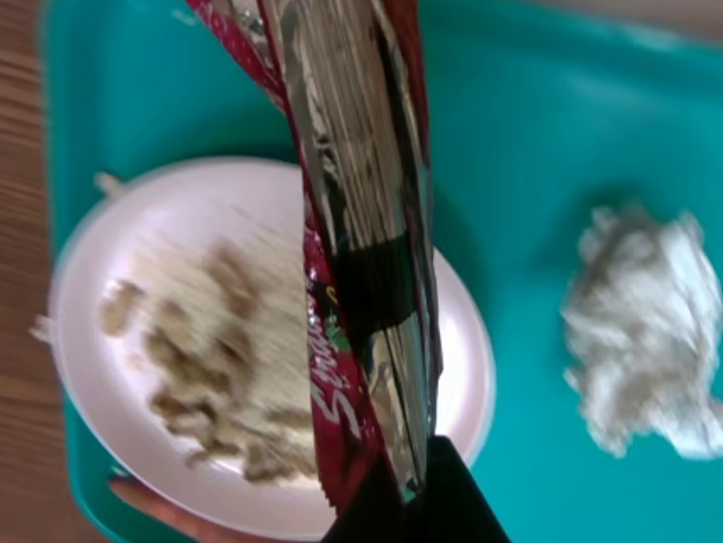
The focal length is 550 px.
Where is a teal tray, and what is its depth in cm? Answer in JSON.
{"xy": [595, 112], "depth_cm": 20.0}
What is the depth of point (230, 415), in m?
0.242
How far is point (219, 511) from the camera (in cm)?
26.6
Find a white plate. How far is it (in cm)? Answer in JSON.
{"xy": [203, 203], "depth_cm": 20.9}
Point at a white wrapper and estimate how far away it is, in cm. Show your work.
Pixel: (644, 311)
Opposite edges: (566, 338), (719, 330)
Span in pixels = √((719 - 566)² + (338 - 330)²) = 153 px
True span ≈ 5.0 cm
Depth = focal length · true span / span in pixels = 550 · 5.0 / 153 = 18.0 cm
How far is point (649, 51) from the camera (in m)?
0.181
